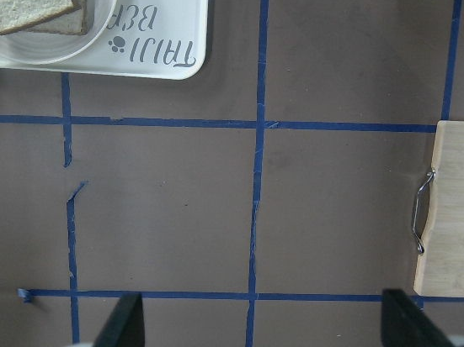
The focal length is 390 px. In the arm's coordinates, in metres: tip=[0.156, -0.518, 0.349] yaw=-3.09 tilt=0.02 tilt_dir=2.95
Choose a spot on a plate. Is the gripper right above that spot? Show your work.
Plate: at (35, 49)
Where the gripper would land: (236, 172)
Error right in the image ~ -0.242 m
Error up in the image ~ 0.160 m
Image right, in the arm's axes = (cos(yaw), sin(yaw)) = (cos(-3.09), sin(-3.09)) = (-0.999, -0.052)
Image up, in the arm's axes = (-sin(yaw), cos(yaw)) = (0.052, -0.999)
Move = error right * image right + error up * image up = -0.242 * (-0.999, -0.052) + 0.160 * (0.052, -0.999) = (0.250, -0.147) m
Goal = tip + move = (0.156, -0.518) + (0.250, -0.147) = (0.406, -0.665) m
Length of the move = sqrt(0.250**2 + (-0.147)**2) = 0.290 m
Lined up (within 0.02 m)? 0.290 >= 0.02, so no
